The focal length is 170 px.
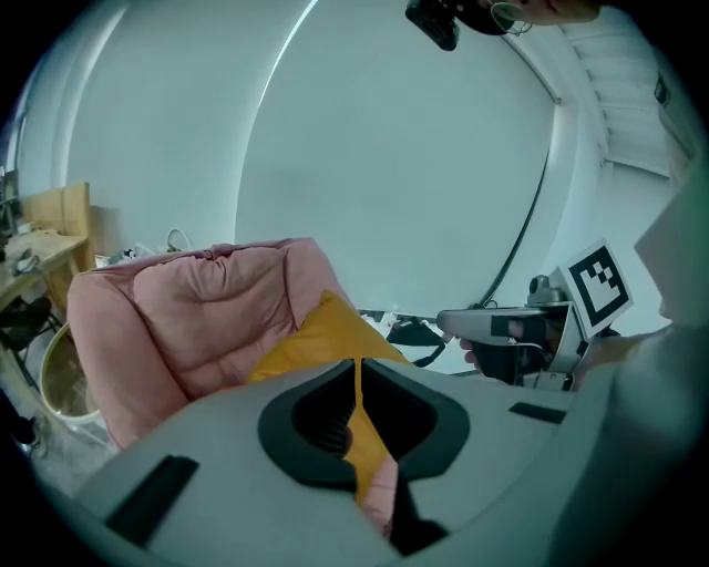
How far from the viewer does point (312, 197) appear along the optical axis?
60.9cm

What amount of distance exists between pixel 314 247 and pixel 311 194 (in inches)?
9.61

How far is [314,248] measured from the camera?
53.0cm

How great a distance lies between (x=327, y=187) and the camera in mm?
603

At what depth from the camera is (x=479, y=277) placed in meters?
0.998

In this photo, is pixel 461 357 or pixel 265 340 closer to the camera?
pixel 265 340

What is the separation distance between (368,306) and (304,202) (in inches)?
23.97

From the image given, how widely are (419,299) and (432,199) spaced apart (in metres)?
0.561

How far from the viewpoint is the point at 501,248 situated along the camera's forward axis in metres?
0.922

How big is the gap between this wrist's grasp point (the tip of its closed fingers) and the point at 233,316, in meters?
0.353

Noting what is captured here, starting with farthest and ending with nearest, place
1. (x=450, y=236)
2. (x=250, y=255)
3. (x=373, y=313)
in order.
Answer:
(x=373, y=313) → (x=450, y=236) → (x=250, y=255)

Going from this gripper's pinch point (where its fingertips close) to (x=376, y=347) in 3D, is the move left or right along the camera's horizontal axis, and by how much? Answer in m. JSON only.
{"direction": "right", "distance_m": 0.040}

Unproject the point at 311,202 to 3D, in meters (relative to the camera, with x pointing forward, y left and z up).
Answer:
(0.617, 0.178, 0.315)

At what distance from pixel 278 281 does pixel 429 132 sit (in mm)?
843

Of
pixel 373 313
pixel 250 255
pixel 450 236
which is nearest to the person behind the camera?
pixel 250 255

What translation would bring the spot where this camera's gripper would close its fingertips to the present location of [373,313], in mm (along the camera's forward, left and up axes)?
(860, -93, -140)

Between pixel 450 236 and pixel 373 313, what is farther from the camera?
pixel 373 313

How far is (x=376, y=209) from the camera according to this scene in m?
0.681

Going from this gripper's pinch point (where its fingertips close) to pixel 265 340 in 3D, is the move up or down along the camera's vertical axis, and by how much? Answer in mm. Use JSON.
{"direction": "down", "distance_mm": 108}

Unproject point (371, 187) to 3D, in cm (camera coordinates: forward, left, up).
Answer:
(63.4, -6.2, 38.5)

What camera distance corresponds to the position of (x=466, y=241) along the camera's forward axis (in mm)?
845

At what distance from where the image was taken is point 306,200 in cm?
61.0

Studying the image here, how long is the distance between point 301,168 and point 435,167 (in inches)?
22.68

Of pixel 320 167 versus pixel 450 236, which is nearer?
pixel 320 167

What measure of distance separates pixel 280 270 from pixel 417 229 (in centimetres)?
62.9

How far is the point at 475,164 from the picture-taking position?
0.638 metres

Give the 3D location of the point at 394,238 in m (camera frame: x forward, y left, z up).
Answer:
(0.760, -0.179, 0.200)
